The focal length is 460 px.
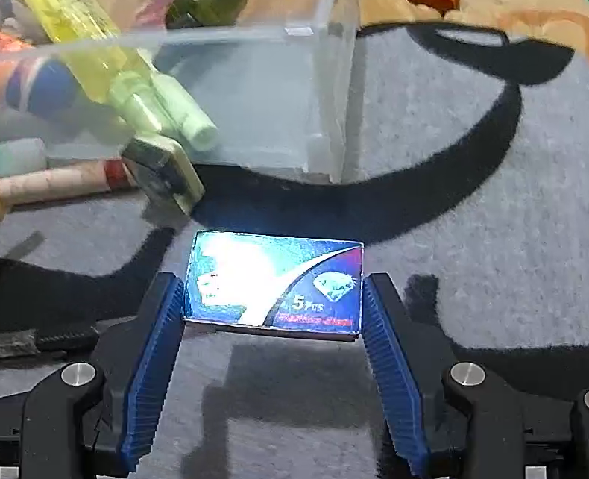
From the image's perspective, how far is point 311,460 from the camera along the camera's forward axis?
5.46 inches

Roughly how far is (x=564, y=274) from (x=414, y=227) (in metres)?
0.07

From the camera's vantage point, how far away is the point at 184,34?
0.506 feet

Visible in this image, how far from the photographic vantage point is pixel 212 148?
20.7 cm

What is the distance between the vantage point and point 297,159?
203mm

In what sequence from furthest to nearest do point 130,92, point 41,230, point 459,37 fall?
1. point 459,37
2. point 41,230
3. point 130,92

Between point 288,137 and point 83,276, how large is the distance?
0.11 meters

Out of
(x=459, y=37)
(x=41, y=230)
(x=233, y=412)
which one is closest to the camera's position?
(x=233, y=412)

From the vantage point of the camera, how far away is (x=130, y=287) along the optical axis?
18.4 centimetres

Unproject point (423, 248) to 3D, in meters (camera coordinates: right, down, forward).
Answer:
(0.052, 0.004, 0.180)

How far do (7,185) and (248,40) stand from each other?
15.6cm

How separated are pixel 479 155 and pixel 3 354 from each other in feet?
0.74

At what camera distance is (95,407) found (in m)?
0.07

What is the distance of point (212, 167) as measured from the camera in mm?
216

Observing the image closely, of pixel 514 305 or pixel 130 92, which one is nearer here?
pixel 514 305

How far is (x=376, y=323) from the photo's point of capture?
106mm

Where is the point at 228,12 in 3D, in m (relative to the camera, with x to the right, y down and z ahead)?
(-0.041, -0.144, 0.267)

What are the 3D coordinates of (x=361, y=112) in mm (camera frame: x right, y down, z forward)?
(35, -64, 226)

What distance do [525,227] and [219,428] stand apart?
0.464 ft

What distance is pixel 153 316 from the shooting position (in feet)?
0.32

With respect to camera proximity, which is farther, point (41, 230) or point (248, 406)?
point (41, 230)

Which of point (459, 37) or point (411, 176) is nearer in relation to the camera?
point (411, 176)

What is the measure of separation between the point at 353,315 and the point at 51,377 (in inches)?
2.92
